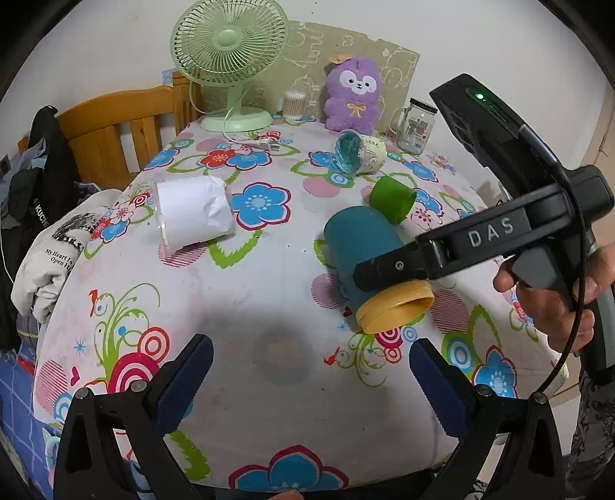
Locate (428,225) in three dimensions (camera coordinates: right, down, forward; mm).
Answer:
(173, -63, 311)

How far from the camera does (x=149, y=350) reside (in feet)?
0.486

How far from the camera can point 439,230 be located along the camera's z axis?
86 millimetres

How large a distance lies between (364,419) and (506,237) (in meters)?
0.150

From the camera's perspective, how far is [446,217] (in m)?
0.338

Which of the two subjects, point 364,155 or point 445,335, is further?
point 364,155

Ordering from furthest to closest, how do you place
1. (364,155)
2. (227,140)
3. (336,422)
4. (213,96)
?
(213,96), (227,140), (364,155), (336,422)

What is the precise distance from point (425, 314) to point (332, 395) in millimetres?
124

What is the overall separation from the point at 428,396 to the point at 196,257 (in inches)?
8.56

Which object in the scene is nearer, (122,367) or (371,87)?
(122,367)

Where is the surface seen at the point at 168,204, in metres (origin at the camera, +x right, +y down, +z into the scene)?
(-0.116, -0.053, 0.164)

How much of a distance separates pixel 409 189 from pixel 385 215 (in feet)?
0.156

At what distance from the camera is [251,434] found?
128 millimetres

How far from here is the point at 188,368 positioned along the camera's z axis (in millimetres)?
82

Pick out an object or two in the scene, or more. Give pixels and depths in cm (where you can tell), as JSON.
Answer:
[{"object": "flowered tablecloth", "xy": [250, 292], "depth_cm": 19.9}, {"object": "glass jar mug", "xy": [416, 123]}, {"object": "pale green desk fan", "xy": [231, 50]}, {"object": "purple plush toy", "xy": [354, 96], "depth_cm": 43.4}]

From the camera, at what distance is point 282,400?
5.83 inches

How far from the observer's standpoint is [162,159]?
32.8cm

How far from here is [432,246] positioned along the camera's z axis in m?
0.085
